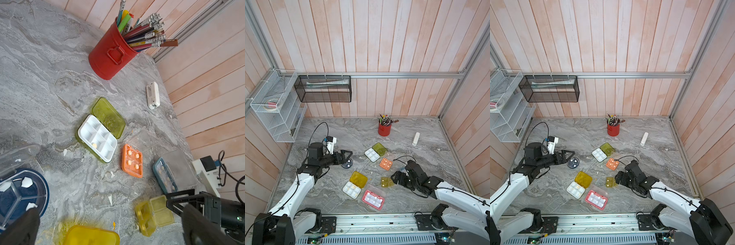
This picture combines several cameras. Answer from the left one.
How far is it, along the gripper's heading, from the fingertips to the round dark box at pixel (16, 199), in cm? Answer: around 6.9 centimeters
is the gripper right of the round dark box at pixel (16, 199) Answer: yep
